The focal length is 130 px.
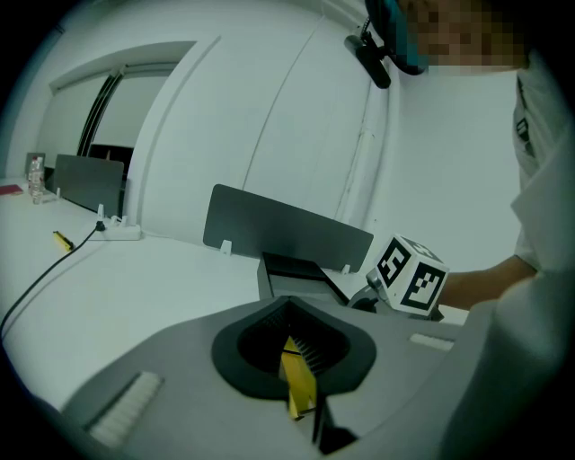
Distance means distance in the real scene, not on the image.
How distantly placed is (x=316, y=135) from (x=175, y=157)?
68.1cm

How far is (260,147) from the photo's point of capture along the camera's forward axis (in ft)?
1.827

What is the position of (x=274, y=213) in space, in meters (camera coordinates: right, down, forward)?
(-0.051, -0.060, 0.513)

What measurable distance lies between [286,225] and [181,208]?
1.564 feet

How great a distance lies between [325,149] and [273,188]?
1.147 ft

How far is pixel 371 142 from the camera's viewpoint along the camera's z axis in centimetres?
62.0

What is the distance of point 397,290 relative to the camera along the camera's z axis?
0.118 metres

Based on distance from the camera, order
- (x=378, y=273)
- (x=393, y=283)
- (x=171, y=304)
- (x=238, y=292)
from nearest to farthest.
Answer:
1. (x=393, y=283)
2. (x=378, y=273)
3. (x=171, y=304)
4. (x=238, y=292)

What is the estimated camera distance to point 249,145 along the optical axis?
537 mm

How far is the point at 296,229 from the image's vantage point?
1.821 ft

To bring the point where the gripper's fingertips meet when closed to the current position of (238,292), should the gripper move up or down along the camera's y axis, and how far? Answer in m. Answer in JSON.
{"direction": "down", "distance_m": 0.114}

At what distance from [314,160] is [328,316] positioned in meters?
0.703

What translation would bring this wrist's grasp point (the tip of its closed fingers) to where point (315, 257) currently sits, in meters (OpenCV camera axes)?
(0.122, 0.080, 0.508)

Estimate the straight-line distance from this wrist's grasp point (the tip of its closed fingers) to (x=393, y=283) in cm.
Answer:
11.9

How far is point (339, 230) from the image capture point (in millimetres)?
613

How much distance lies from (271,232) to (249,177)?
273 mm

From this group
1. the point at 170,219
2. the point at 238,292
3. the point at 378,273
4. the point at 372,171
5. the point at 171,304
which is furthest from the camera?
the point at 372,171

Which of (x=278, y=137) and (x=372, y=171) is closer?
(x=278, y=137)

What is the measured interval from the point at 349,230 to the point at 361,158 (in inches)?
15.55

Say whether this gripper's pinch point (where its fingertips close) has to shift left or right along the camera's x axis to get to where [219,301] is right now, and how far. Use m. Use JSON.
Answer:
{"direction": "left", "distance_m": 0.166}

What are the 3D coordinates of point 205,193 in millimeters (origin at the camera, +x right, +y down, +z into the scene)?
(-361, -155, 530)

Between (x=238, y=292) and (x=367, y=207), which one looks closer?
(x=238, y=292)

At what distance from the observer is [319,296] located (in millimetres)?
316

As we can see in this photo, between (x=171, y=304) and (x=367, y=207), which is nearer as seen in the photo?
(x=171, y=304)

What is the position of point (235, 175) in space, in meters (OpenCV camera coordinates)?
(-0.229, -0.235, 0.552)

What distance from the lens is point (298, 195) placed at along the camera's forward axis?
0.658m

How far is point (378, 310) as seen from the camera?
0.158 meters
